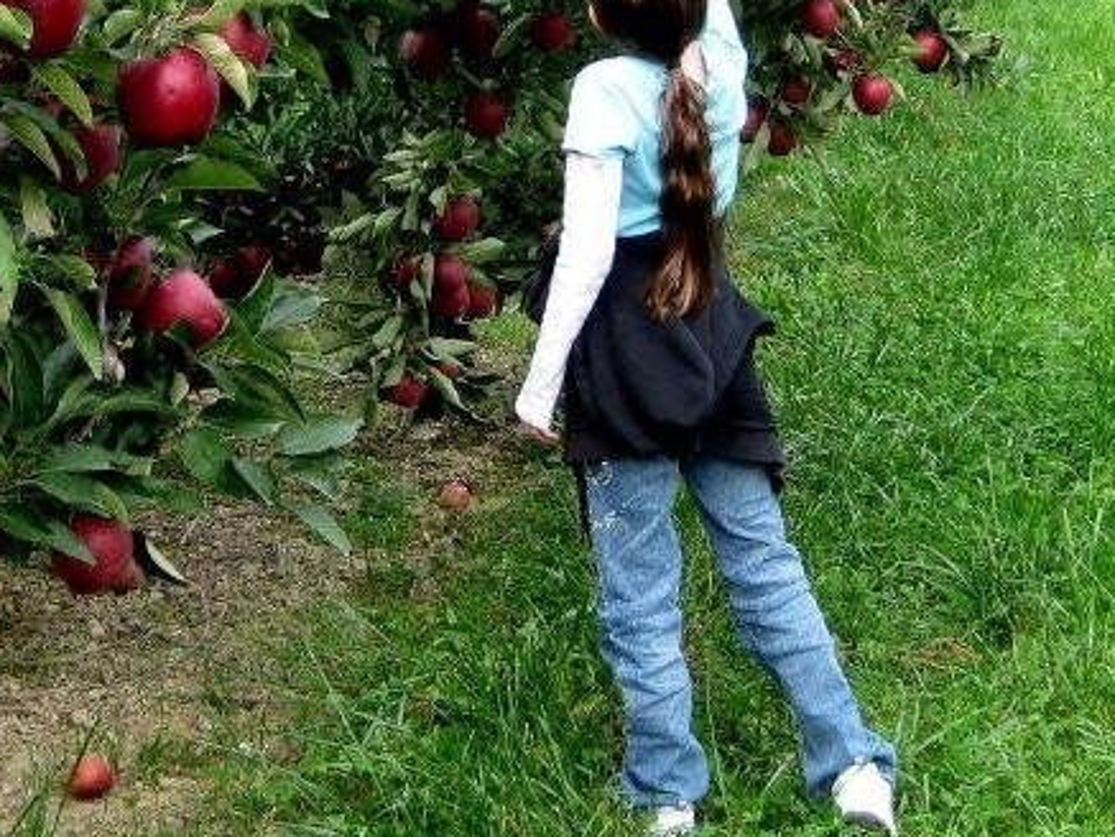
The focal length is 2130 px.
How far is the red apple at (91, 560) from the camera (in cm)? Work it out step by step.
Edge pixels: (51, 555), (137, 555)
Real size ≈ 10.8 cm
Size in pixels = 137 − 51 = 86 px
Depth = focal length × real size / size in pixels = 2130 × 10.8 / 86 = 267.5 cm
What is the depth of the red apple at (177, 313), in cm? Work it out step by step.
Edge pixels: (143, 295), (227, 324)
Real size ≈ 11.0 cm
Size in pixels = √((227 − 143)² + (324 − 295)²) = 89 px
Depth = focal length × real size / size in pixels = 2130 × 11.0 / 89 = 263.3 cm
